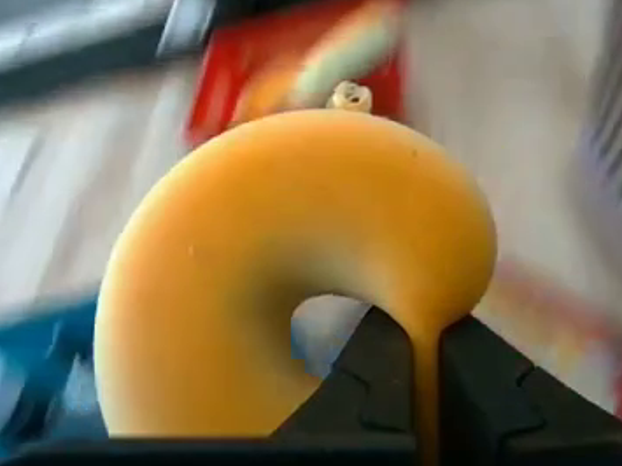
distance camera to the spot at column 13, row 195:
51.2cm
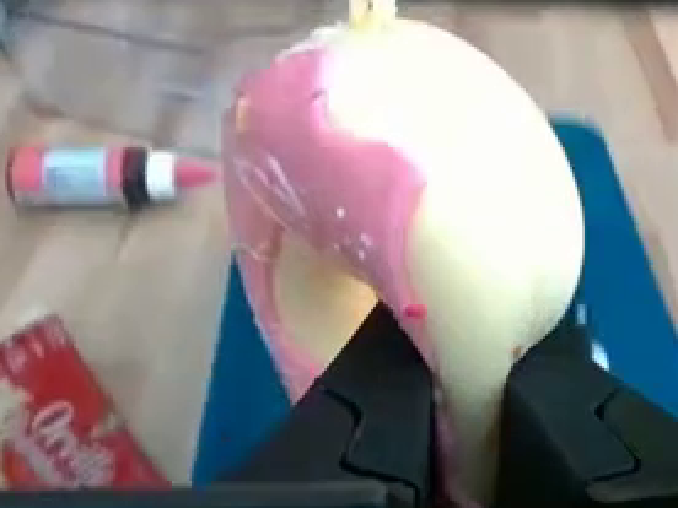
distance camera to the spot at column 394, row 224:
8.1cm
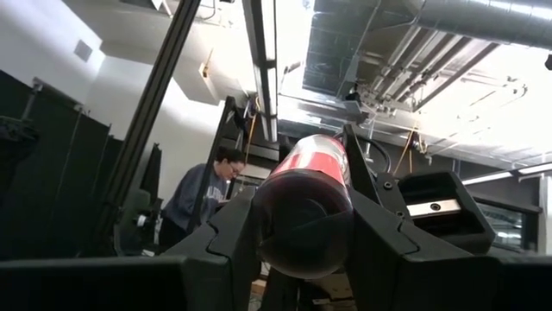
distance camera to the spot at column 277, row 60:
245.1cm
